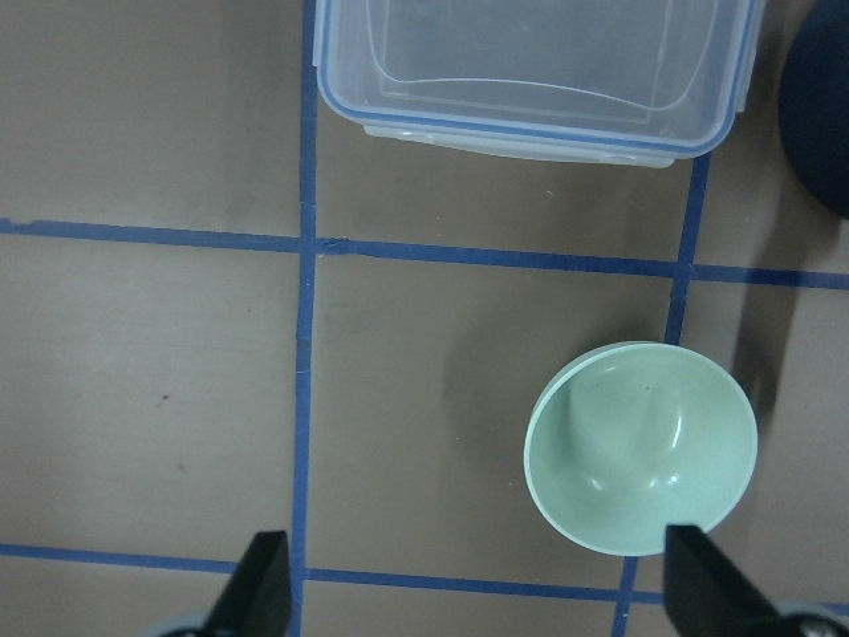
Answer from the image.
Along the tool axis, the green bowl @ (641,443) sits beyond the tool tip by 25 centimeters.
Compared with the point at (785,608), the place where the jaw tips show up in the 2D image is higher.
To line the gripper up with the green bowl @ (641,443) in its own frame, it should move 13 centimeters right and 5 centimeters down.
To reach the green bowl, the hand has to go right.
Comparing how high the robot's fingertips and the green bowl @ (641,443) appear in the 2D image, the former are lower.
